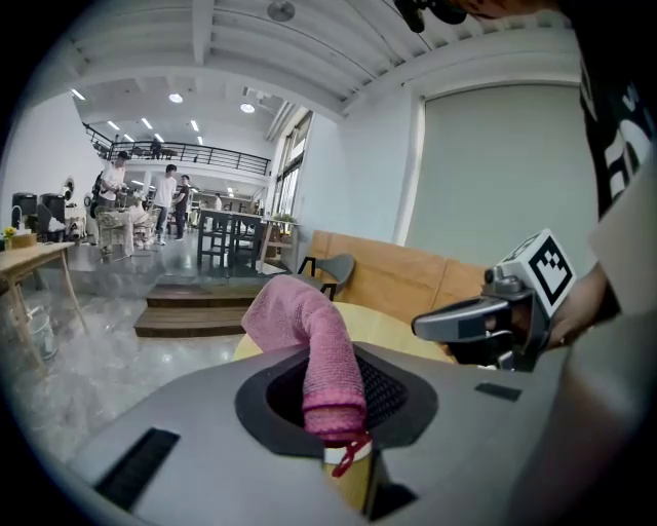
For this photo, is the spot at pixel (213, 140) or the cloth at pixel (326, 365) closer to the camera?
The cloth at pixel (326, 365) sits closer.
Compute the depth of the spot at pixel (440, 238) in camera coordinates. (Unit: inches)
I'd say 40.3 inches.
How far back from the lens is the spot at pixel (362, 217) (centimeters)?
146.6 centimeters.
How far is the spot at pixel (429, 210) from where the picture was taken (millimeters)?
It's about 1090 millimeters away.
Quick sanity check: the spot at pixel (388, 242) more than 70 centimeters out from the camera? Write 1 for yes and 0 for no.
1
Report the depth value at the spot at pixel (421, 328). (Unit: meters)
Its depth is about 0.147 meters.
